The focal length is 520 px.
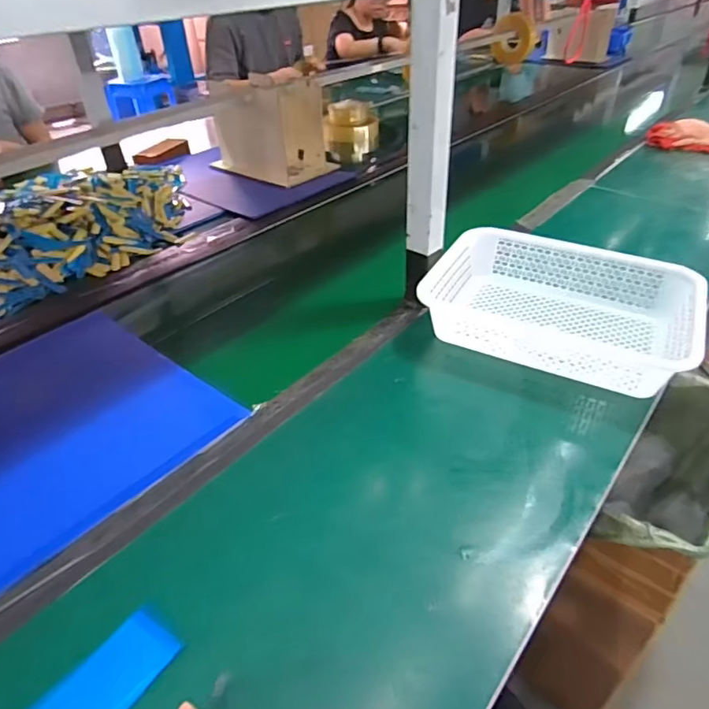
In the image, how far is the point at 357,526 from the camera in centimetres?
51.6

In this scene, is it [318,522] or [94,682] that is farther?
[318,522]

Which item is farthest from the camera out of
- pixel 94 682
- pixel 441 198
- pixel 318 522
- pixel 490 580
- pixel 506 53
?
pixel 506 53

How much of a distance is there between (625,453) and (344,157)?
1.33 meters

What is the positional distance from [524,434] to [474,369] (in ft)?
0.44

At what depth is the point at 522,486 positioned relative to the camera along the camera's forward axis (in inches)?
22.14

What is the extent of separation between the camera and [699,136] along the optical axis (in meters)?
1.47

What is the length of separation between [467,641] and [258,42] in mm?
2237

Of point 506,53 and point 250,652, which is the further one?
point 506,53

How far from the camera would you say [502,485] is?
0.56 metres

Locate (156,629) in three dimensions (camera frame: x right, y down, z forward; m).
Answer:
(-0.166, 0.233, 0.441)

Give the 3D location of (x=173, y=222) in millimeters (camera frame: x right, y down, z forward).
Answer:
(-382, -279, 1130)

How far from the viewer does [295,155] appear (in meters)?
1.40

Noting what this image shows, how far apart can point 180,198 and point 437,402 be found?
83.7 centimetres

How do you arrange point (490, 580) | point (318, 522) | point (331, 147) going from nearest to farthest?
1. point (490, 580)
2. point (318, 522)
3. point (331, 147)

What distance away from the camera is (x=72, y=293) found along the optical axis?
922 mm

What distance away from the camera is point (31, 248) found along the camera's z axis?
977 millimetres

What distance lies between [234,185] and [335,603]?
1089 mm

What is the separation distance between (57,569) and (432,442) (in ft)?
1.33

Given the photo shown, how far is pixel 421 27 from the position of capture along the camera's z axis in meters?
0.61

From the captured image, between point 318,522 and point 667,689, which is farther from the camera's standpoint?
point 667,689

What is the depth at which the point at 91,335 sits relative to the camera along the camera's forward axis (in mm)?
777

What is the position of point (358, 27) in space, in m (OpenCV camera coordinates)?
(0.028, -1.538, 2.493)
